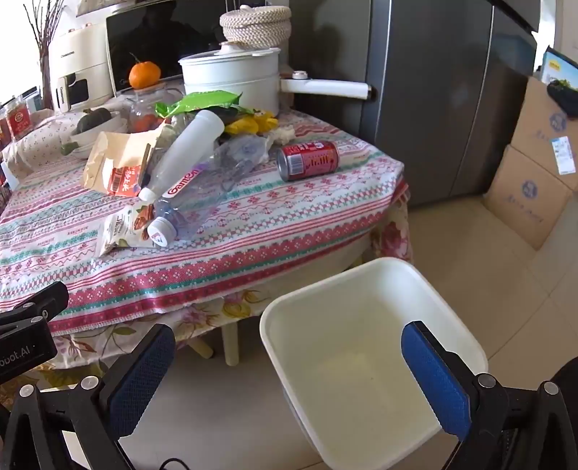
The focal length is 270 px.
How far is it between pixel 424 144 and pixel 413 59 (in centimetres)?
25.1

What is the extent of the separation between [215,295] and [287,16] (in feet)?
2.15

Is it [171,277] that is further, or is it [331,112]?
[331,112]

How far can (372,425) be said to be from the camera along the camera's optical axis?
36.7cm

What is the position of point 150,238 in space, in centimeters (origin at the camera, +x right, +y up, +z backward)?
(-17.5, 0.5, -30.8)

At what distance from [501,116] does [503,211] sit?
1.269ft

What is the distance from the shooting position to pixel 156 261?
0.29 meters

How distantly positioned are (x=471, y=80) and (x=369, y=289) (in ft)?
2.36

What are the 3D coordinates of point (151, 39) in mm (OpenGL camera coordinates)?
(-395, 580, -528)

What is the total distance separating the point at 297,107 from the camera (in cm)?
91.8

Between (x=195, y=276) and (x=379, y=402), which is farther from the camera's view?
(x=379, y=402)

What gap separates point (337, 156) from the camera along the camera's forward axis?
1.289ft

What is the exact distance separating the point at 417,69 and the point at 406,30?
104 millimetres

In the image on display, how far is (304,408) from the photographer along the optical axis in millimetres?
216

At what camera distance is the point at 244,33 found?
47.5cm

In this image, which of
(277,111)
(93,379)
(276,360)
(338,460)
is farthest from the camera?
(277,111)

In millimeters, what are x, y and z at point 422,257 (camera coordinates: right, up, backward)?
(381, -44, -707)

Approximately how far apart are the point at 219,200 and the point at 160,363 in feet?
1.04

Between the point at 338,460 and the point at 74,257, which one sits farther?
the point at 74,257

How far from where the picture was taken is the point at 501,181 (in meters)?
0.81

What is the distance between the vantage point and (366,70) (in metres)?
0.53

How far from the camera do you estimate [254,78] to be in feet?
1.57

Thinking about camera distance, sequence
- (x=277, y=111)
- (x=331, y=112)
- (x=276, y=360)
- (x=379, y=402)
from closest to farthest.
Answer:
(x=276, y=360), (x=379, y=402), (x=277, y=111), (x=331, y=112)
